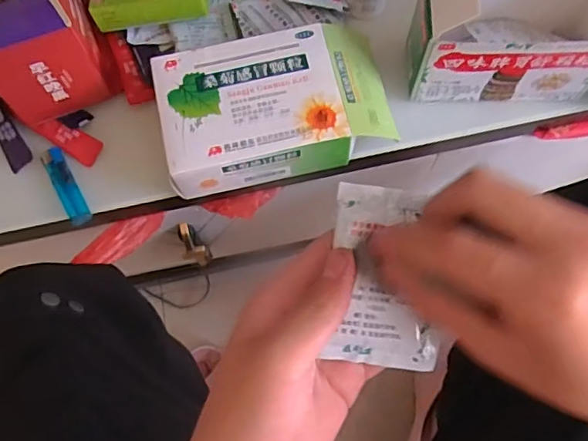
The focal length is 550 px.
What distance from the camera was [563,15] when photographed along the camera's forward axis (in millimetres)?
520

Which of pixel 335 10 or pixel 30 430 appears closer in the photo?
pixel 30 430

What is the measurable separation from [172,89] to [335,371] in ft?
0.96

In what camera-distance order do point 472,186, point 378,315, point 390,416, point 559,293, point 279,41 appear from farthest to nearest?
point 390,416 > point 279,41 > point 378,315 > point 472,186 > point 559,293

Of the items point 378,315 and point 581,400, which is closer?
point 581,400

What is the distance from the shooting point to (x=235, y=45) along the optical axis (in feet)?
1.57

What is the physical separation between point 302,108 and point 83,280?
232mm

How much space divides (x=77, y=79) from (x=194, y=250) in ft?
0.77

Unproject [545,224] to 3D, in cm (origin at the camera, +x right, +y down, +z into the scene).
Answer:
(9.4, 0.2, 20.6)

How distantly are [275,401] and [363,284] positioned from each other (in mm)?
69

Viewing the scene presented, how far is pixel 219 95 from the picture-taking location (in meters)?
0.46

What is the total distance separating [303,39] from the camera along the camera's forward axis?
1.557 feet

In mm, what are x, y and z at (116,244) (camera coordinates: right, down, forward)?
(-171, 23, 533)

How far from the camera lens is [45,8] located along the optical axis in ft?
1.27

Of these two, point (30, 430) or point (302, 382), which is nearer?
point (302, 382)

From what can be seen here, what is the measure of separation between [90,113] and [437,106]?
328 mm

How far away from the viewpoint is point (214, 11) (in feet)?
1.76

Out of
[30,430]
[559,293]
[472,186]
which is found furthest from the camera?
[30,430]

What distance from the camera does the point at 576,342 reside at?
0.20 metres

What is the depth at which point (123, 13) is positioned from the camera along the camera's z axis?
19.75 inches

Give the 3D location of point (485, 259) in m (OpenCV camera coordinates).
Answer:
(0.073, 0.015, 0.210)

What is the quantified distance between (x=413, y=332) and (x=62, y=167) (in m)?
0.38

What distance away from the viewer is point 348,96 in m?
0.46
